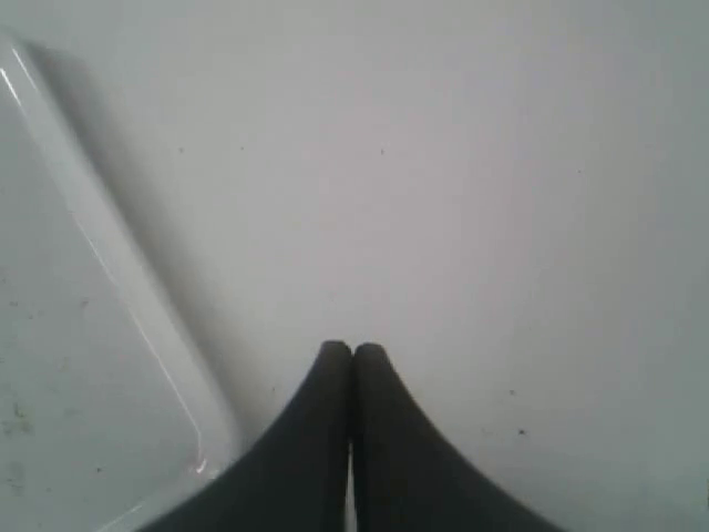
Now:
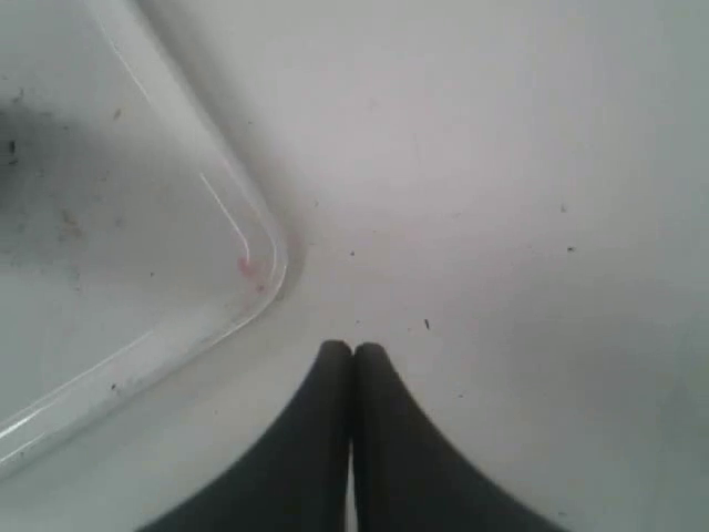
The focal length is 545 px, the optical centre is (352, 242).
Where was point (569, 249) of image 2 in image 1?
[521, 432]
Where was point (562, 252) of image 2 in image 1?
[513, 434]
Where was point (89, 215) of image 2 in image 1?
[41, 407]
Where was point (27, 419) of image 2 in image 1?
out of view
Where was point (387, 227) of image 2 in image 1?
hidden
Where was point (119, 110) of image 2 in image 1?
[84, 300]
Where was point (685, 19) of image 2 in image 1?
[604, 220]
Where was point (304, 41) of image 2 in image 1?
[268, 236]
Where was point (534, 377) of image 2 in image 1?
out of view
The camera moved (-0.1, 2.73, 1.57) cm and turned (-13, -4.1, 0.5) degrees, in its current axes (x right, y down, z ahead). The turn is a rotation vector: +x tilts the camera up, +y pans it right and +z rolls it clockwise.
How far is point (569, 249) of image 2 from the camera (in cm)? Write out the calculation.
In image 1: (521, 432)
Lens distortion: small
Without the rotation = (521, 432) rotated by (13, 4.1, -0.5) degrees = (556, 303)
Parallax in y = 303 - 249 = 54 px
Pixels from centre = 303 - 242 = 61 px
Depth = (focal length * move down - pixels from centre * move ahead) / parallax = (545 * 2.73 - 61 * 1.57) / 54 = (1487.85 - 95.77) / 54 = 1392.08 / 54 = 25.8 cm
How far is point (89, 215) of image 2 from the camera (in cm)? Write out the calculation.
In image 1: (41, 407)
Lens distortion: small
Without the rotation = (41, 407) rotated by (13, 4.1, -0.5) degrees = (103, 277)
Parallax in y = 277 - 215 = 62 px
Pixels from centre = 277 - 242 = 35 px
Depth = (focal length * move down - pixels from centre * move ahead) / parallax = (545 * 2.73 - 35 * 1.57) / 62 = (1487.85 - 54.95) / 62 = 1432.9 / 62 = 23.1 cm
